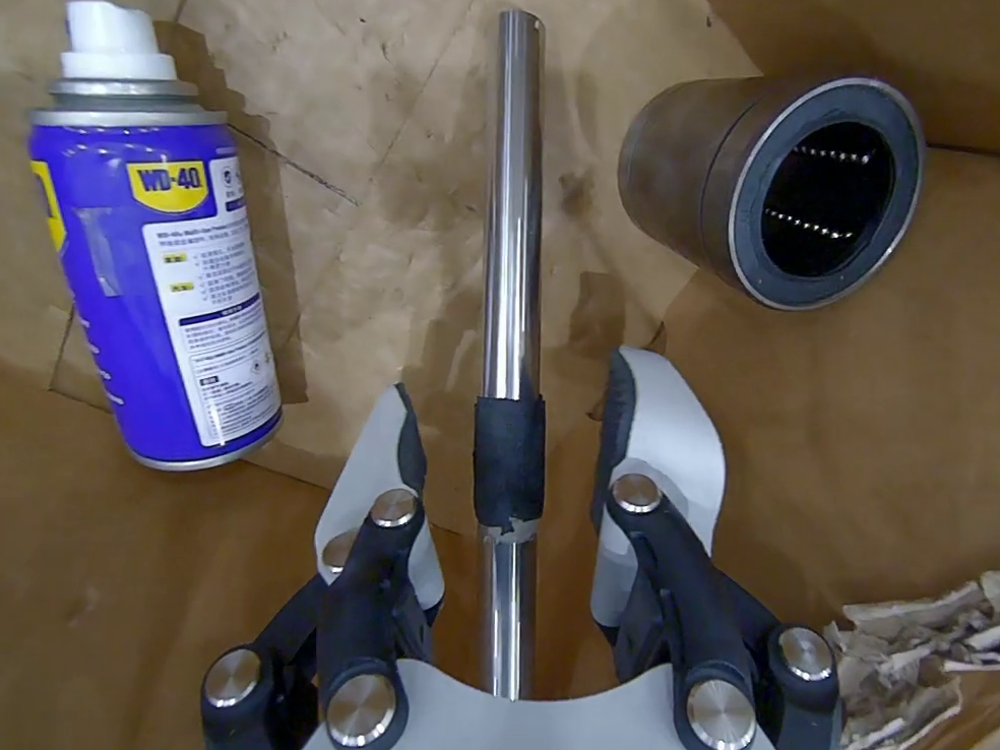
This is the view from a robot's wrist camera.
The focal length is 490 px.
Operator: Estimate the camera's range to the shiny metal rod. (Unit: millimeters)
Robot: 103mm or so.
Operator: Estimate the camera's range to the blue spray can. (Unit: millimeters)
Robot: 117mm or so.
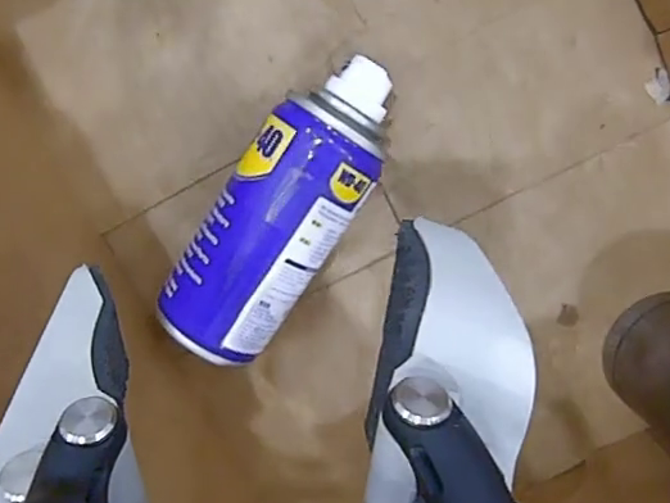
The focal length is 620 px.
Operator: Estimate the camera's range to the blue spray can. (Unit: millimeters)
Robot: 202mm or so.
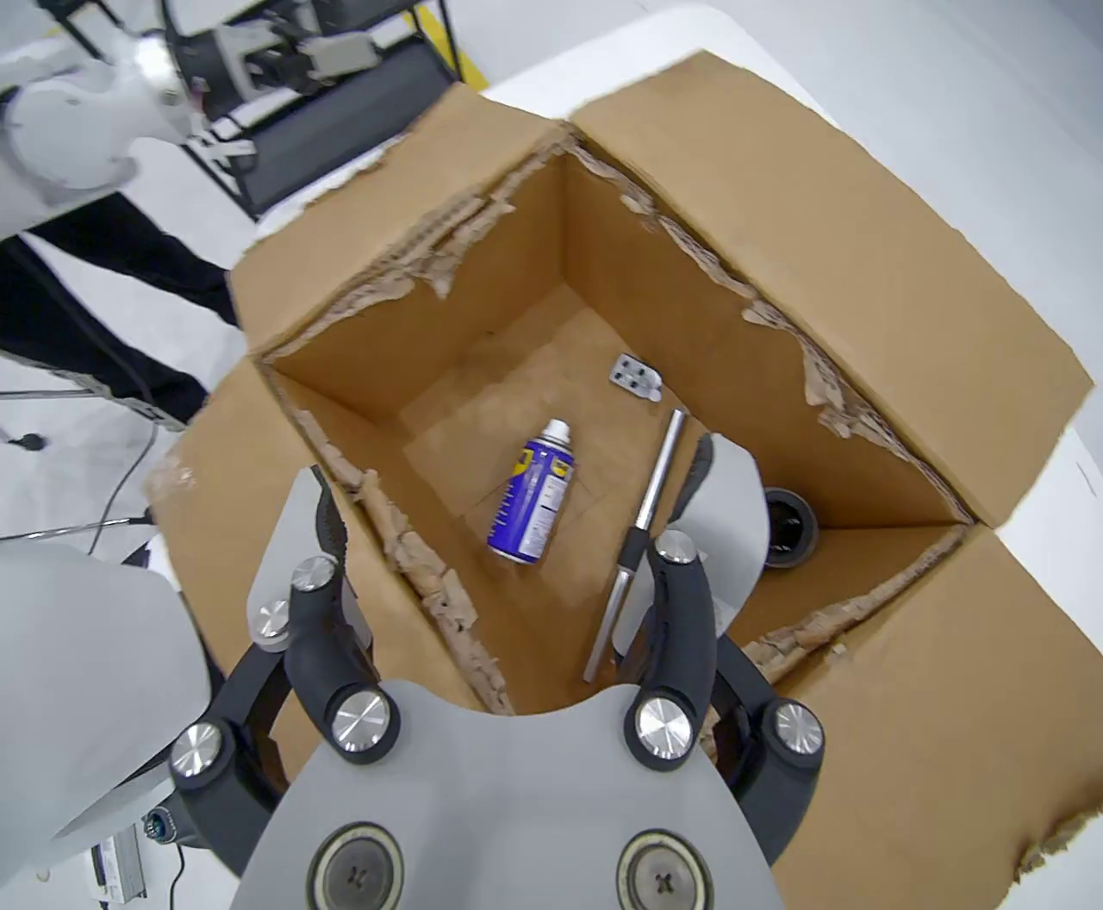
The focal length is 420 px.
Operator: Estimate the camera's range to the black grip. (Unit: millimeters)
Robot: 328mm or so.
